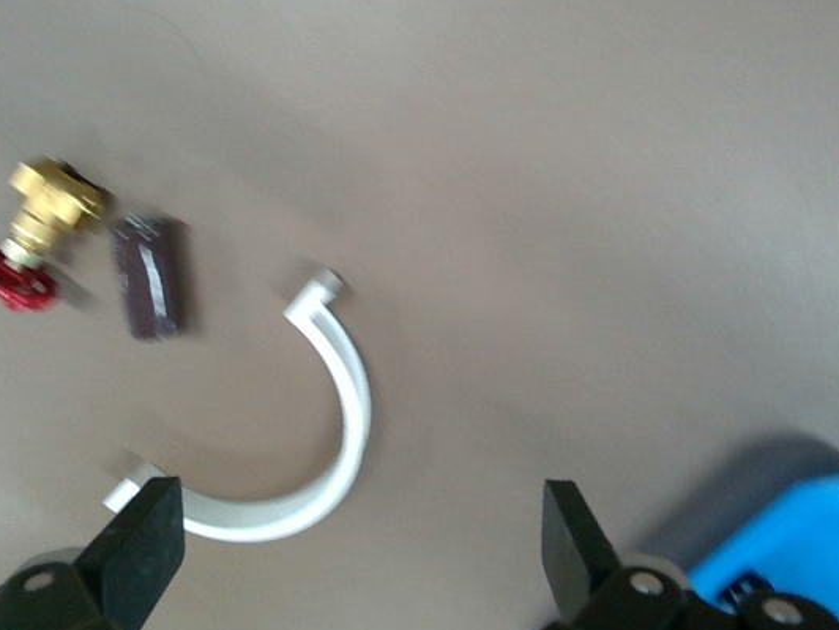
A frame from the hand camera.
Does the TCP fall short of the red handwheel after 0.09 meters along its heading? yes
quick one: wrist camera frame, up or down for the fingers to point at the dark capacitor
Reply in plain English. Up, as the camera sees it.
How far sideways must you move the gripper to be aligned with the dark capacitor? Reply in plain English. Estimate: 0.120 meters left.
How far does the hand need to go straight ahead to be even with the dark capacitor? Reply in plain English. 0.153 meters in the pointing direction.
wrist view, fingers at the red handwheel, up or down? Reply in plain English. Nudge it up.
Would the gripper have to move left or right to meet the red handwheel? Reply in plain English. From what I can see, left.
